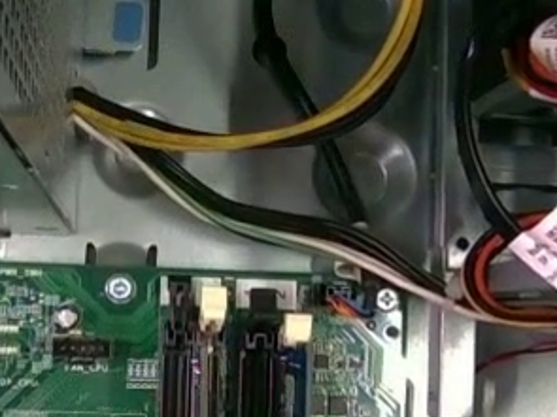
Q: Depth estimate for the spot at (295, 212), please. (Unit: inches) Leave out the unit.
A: 8.7
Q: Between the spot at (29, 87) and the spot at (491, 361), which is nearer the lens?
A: spot at (29, 87)
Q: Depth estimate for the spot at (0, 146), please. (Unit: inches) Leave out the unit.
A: 3.9
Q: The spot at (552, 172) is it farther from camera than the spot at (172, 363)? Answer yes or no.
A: Yes.
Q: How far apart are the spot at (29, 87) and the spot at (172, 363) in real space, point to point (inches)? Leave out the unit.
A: 4.0
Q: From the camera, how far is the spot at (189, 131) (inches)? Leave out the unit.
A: 7.1
